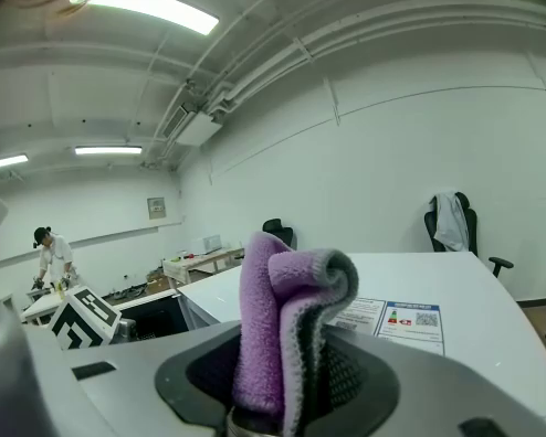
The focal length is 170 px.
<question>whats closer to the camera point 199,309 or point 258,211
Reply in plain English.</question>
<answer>In the comparison between point 199,309 and point 258,211, the closer to the camera is point 199,309.</answer>
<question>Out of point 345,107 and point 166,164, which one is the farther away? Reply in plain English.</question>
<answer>When point 345,107 and point 166,164 are compared by camera distance, the farther is point 166,164.</answer>
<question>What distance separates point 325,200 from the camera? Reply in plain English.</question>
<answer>Point 325,200 lies at roughly 185 cm from the camera.</answer>
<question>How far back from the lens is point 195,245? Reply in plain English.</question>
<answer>The distance between the camera and point 195,245 comes out to 247 cm.</answer>
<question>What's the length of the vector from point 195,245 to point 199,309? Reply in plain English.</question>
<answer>In the real scene, point 195,245 and point 199,309 are separated by 255 cm, point to point.</answer>
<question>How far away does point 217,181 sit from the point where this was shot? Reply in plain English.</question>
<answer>The camera is separated from point 217,181 by 322 cm.</answer>
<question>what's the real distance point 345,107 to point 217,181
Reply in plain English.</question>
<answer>The 3D distance between point 345,107 and point 217,181 comes to 250 cm.</answer>
